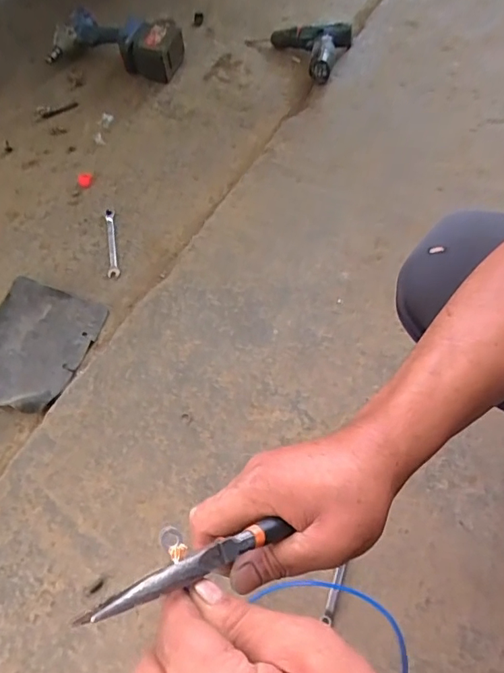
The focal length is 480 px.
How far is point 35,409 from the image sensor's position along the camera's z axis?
0.721m

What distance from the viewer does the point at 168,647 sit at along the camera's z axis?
206 millimetres

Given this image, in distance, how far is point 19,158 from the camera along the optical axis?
98.4cm

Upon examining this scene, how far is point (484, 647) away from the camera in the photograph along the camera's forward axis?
54.8 centimetres

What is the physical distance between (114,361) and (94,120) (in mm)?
568

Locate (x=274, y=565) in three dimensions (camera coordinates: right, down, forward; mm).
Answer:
(13, 133, 279)

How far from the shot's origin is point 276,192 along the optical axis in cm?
88.4

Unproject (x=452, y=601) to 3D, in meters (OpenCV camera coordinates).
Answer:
(0.238, 0.315, 0.570)

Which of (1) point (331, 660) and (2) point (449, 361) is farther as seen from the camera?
(2) point (449, 361)

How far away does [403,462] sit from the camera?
301 mm

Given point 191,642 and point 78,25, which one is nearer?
point 191,642

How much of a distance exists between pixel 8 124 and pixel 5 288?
429mm

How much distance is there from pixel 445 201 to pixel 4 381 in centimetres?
82.2

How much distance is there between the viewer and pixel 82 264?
857mm

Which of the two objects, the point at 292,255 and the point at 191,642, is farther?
the point at 292,255

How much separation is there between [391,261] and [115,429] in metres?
0.515

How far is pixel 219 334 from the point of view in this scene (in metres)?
0.750

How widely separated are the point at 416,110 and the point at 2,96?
0.892m

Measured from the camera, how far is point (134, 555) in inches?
24.07

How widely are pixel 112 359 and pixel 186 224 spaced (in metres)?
0.301

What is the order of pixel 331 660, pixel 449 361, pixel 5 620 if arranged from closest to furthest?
pixel 331 660, pixel 449 361, pixel 5 620

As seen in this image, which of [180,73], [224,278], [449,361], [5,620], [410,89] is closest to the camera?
[449,361]

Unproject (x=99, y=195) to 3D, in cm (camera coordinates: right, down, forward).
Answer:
(-29.2, -27.0, 91.7)
